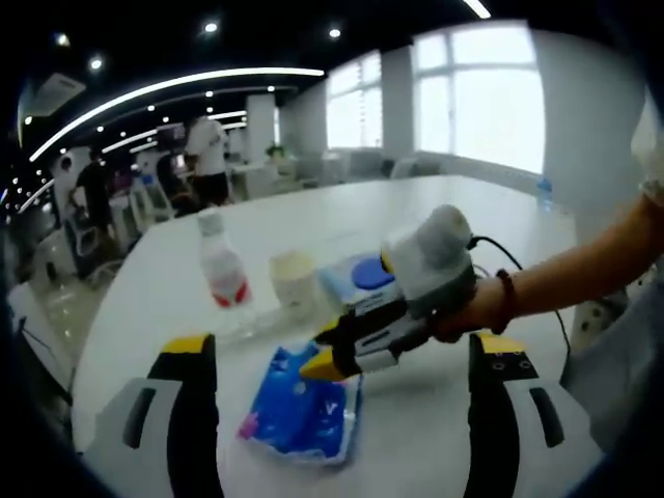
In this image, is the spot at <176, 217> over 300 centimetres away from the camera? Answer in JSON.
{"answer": false}
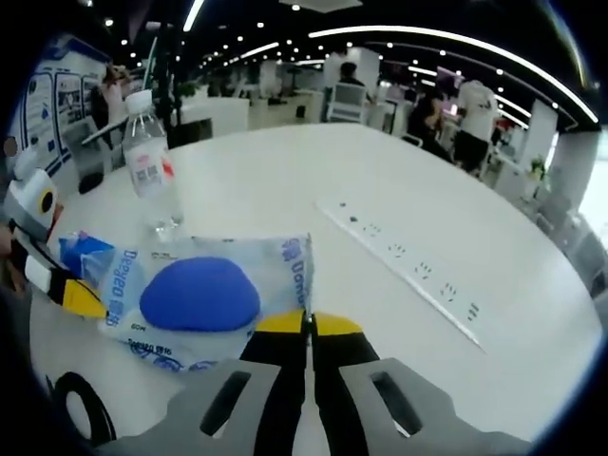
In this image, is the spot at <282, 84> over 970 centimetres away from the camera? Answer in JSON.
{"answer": false}
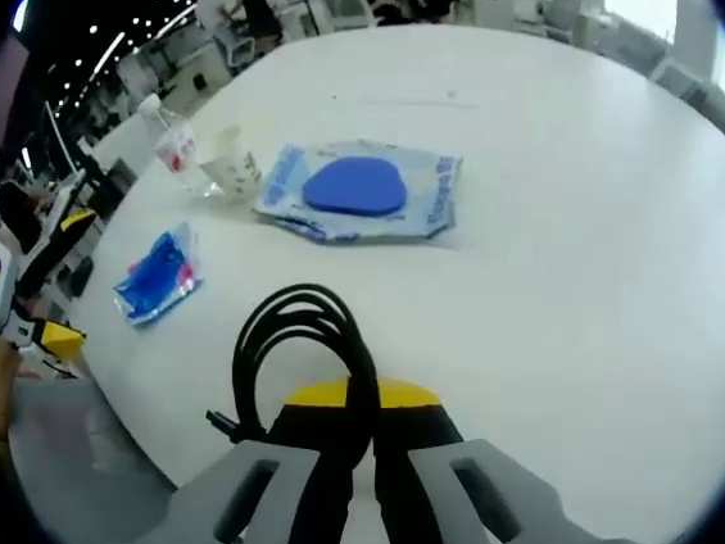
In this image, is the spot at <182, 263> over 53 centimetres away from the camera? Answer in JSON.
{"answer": false}
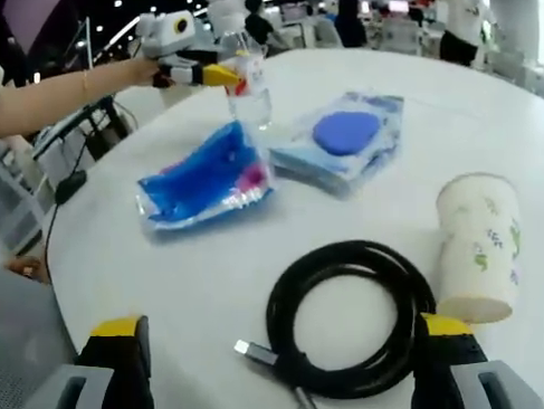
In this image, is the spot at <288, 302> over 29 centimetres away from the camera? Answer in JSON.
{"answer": false}
